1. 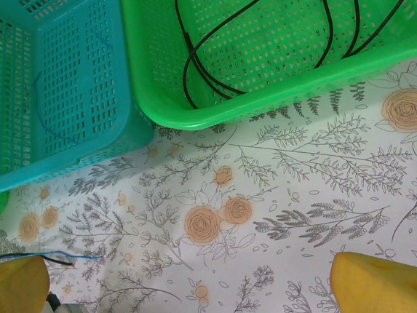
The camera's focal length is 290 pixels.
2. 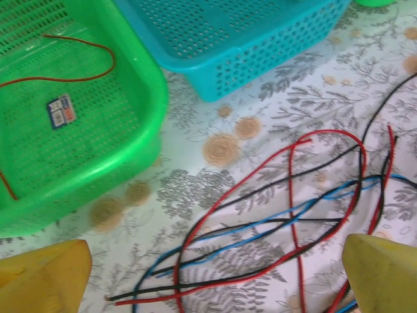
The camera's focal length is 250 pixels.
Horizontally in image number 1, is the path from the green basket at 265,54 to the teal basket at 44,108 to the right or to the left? Left
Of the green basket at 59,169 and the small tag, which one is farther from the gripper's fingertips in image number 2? The small tag
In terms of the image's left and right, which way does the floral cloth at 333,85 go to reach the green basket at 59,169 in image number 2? Left
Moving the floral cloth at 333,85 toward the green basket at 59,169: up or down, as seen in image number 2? Down
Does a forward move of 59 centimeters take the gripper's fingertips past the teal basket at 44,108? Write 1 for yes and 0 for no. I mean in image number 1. 1
